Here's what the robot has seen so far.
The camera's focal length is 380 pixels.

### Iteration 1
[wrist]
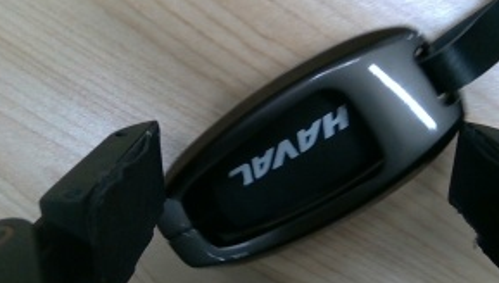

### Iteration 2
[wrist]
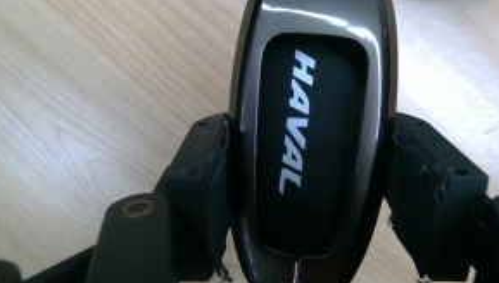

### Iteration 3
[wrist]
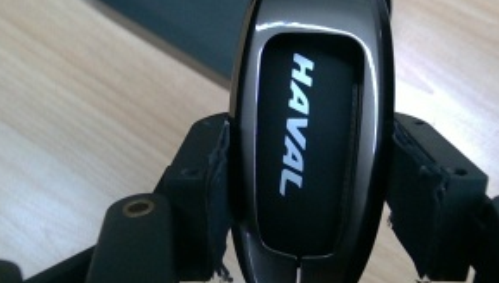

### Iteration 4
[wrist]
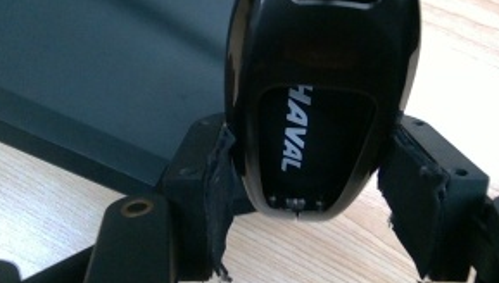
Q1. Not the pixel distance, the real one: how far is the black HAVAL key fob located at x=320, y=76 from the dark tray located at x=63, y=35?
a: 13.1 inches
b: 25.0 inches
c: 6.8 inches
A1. c

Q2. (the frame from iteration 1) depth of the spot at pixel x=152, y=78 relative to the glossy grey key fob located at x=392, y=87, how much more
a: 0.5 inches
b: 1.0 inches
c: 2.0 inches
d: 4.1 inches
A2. b

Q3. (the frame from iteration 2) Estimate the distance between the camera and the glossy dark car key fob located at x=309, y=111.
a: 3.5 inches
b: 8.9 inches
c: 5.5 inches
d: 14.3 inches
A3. a

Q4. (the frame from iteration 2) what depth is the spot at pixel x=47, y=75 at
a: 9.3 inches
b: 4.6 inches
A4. a

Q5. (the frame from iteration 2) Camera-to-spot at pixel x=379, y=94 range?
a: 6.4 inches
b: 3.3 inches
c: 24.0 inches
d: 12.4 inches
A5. b

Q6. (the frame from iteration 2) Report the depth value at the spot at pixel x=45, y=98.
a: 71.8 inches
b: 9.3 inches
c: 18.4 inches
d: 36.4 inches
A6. b

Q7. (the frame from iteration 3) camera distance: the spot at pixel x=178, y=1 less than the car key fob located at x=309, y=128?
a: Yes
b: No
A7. b

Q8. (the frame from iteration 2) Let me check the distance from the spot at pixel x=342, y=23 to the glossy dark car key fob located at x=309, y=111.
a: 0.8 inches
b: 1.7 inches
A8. a

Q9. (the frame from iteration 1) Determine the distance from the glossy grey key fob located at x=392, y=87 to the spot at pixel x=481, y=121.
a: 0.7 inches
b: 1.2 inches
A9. b

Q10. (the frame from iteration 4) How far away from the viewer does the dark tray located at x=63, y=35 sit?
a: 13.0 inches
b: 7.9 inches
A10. b

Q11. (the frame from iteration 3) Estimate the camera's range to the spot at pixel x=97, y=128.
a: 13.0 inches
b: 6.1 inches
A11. a

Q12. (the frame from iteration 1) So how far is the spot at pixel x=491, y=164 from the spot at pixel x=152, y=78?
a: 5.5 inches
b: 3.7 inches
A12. b

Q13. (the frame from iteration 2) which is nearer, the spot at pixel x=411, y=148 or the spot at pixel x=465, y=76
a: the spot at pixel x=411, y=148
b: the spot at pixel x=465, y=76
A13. a

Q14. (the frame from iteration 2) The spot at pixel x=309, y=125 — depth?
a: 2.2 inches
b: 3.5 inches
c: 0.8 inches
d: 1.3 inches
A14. b

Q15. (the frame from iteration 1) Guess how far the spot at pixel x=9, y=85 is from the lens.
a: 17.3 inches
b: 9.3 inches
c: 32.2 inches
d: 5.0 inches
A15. d

